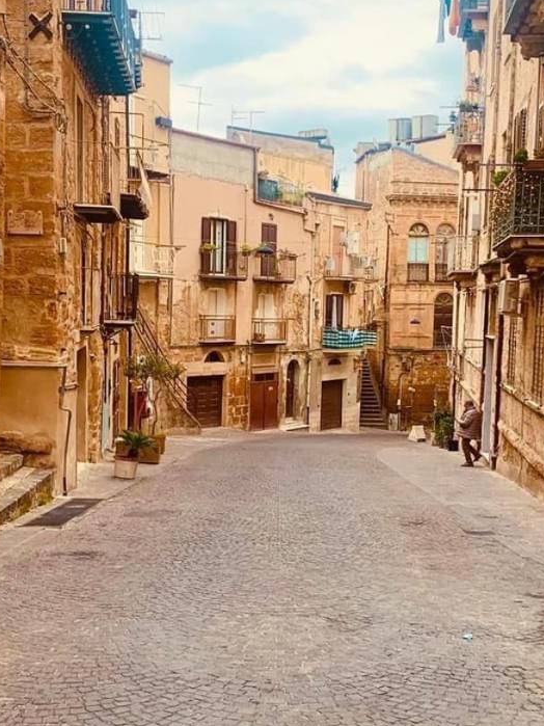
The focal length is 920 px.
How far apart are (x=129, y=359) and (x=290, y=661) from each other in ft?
67.5

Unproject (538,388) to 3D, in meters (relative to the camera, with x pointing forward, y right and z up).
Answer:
(16.32, 4.75, -0.47)

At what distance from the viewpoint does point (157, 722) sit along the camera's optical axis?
5.27 metres

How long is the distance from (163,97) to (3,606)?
2990cm

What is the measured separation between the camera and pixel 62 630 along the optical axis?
7064mm

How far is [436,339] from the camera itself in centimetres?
4627

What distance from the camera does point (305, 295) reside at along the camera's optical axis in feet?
137

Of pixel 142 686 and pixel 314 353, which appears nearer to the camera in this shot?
pixel 142 686

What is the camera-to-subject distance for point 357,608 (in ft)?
25.4

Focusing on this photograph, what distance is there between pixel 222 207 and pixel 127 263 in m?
10.4

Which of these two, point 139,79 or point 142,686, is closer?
point 142,686

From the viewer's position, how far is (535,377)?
656 inches

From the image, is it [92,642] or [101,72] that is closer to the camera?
[92,642]

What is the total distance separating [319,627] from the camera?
23.5 feet

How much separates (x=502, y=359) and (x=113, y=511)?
1091 cm

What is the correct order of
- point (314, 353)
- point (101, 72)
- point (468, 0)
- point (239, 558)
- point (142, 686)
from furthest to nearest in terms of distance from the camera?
point (314, 353)
point (468, 0)
point (101, 72)
point (239, 558)
point (142, 686)

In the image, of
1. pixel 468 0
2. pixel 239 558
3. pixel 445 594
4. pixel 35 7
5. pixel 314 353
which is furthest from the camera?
pixel 314 353

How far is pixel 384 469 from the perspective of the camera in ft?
64.3

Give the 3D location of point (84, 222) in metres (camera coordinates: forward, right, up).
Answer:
(18.46, -3.74, 2.79)

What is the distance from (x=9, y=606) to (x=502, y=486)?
11460mm

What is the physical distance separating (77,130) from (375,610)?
1316cm

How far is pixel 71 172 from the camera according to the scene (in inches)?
681

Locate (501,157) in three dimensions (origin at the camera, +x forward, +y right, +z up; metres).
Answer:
(22.84, 5.69, 5.07)
